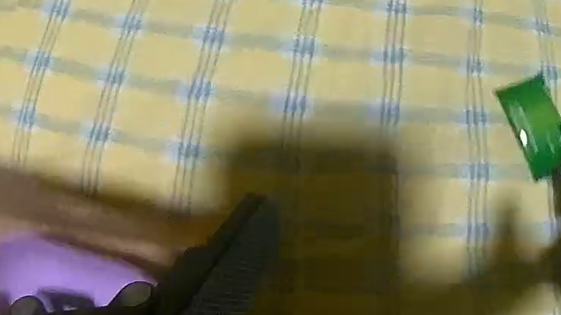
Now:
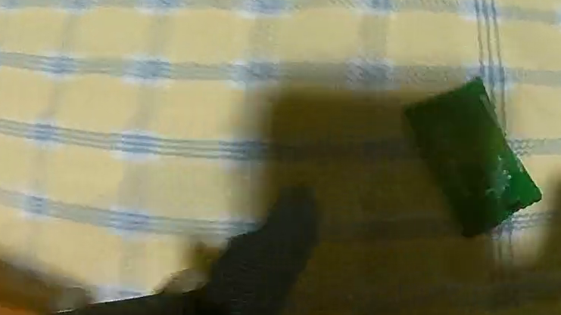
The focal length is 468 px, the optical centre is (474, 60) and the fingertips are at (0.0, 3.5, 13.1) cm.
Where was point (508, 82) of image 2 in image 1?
[558, 79]
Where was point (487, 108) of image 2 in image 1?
[547, 95]
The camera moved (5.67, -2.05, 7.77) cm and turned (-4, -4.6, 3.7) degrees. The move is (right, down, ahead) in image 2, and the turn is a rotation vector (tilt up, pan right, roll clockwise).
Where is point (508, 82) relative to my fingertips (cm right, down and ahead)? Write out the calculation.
Same point in image 1: (558, 79)
Lens distortion: small
With the camera's turn undone = (558, 79) rotated by (4, 4.6, -3.7) degrees = (597, 40)
Shift in x = 597 - 508 = 89 px
Pixels from centre = 597 - 474 = 123 px
Depth = (focal length * move right - pixels from centre * move ahead) / shift = (468 * 5.67 - 123 * 7.77) / 89 = (2653.56 - 955.71) / 89 = 1697.85 / 89 = 19.1 cm
Right of the camera = (x - centre x) * depth / focal length = (508 - 474) * 19.1 / 468 = 1.4 cm
Down from the camera = (y - centre y) * depth / focal length = (82 - 60) * 19.1 / 468 = 0.9 cm
From the fingertips = (right, down, depth) - fingertips = (1.4, 0.9, 19.1) - (0.0, 3.5, 13.1) = (1.4, -2.6, 6.0) cm
Would the fingertips close on that exact spot? no
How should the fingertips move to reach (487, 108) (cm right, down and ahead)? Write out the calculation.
Same point in image 1: (547, 95)
Lens distortion: small
With the camera's turn undone = (547, 95) rotated by (4, 4.6, -3.7) degrees = (587, 56)
Shift in x = 587 - 487 = 100 px
Pixels from centre = 587 - 474 = 113 px
Depth = (focal length * move right - pixels from centre * move ahead) / shift = (468 * 5.67 - 113 * 7.77) / 100 = (2653.56 - 878.01) / 100 = 1775.55 / 100 = 17.8 cm
Right of the camera = (x - centre x) * depth / focal length = (487 - 474) * 17.8 / 468 = 0.5 cm
Down from the camera = (y - centre y) * depth / focal length = (108 - 60) * 17.8 / 468 = 1.8 cm
From the fingertips = (right, down, depth) - fingertips = (0.5, 1.8, 17.8) - (0.0, 3.5, 13.1) = (0.5, -1.7, 4.7) cm
Would the fingertips close on that exact spot? no
